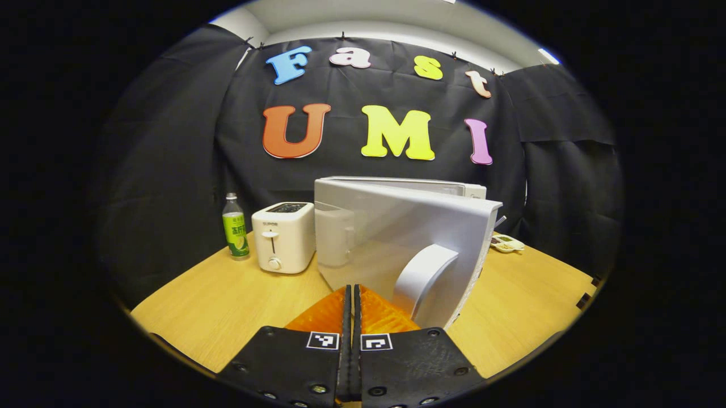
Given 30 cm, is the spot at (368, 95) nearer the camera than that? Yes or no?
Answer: No.
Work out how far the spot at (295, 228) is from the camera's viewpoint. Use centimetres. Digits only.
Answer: 35.7
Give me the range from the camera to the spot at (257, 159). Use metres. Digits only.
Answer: 0.646
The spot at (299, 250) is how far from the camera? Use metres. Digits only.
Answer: 0.370
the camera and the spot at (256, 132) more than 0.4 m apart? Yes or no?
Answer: Yes.
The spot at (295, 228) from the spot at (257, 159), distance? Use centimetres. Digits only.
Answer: 49.6
